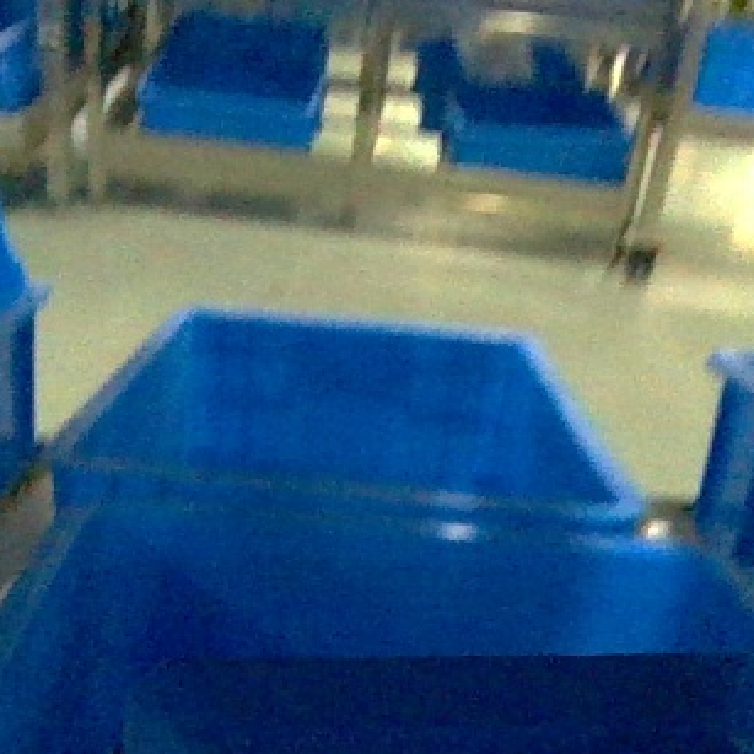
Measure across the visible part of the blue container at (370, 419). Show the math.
True size ≈ 32.0 cm
Endpoints: (89, 404), (594, 432)
Apparent size = √((594 − 89)² + (432 − 404)²) = 506 px
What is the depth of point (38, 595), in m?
0.395
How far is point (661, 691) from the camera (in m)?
0.068
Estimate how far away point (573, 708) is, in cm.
6.7
